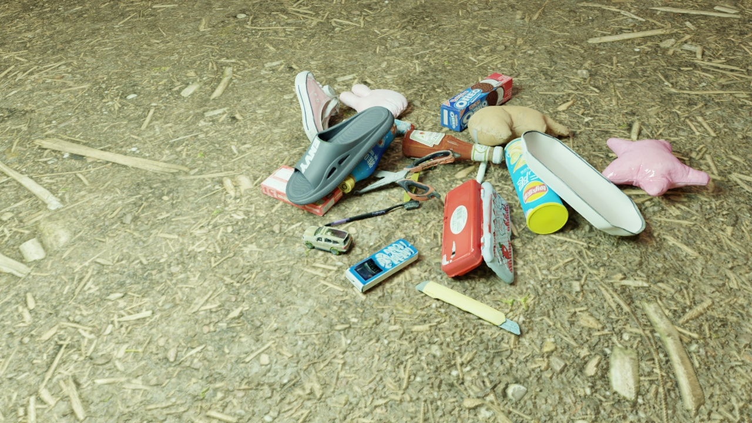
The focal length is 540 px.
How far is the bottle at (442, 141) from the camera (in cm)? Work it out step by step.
Edge pixels: (402, 142), (503, 150)
Physical span across the line of sight ≈ 20.9 cm
Span in the image = sqrt((503 - 402)^2 + (150 - 142)^2) = 101 px
Distance = focal length * physical span / span in the image = 540 * 20.9 / 101 = 111.7 cm
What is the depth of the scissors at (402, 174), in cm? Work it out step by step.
Edge pixels: (356, 192), (455, 159)
Physical span across the line of sight ≈ 20.6 cm
Span in the image = sqrt((455 - 356)^2 + (192 - 159)^2) = 104 px
Distance = focal length * physical span / span in the image = 540 * 20.6 / 104 = 107.0 cm
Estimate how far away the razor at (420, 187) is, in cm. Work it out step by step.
Edge pixels: (421, 157), (421, 201)
Physical span across the line of sight ≈ 8.8 cm
Span in the image = 201 - 157 = 44 px
Distance = focal length * physical span / span in the image = 540 * 8.8 / 44 = 108.0 cm
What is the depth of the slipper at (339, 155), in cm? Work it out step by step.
Edge pixels: (379, 106), (291, 202)
Physical span across the line of sight ≈ 25.0 cm
Span in the image = sqrt((379 - 291)^2 + (202 - 106)^2) = 130 px
Distance = focal length * physical span / span in the image = 540 * 25.0 / 130 = 103.8 cm
